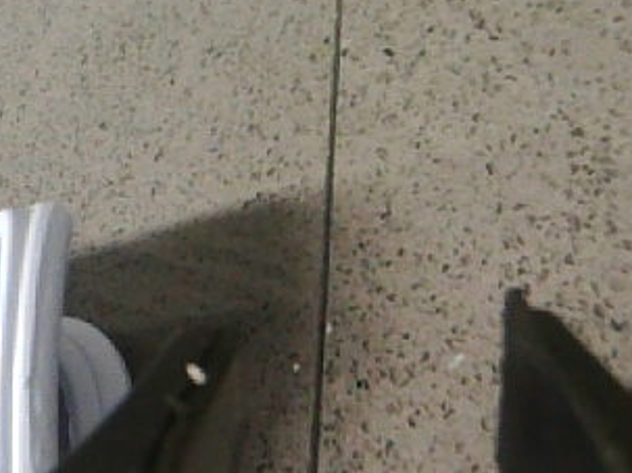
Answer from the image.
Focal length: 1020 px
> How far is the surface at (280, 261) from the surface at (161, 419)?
20.6 cm.
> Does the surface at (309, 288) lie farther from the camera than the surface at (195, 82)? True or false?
False.
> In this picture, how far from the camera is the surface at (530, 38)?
26.4 cm.
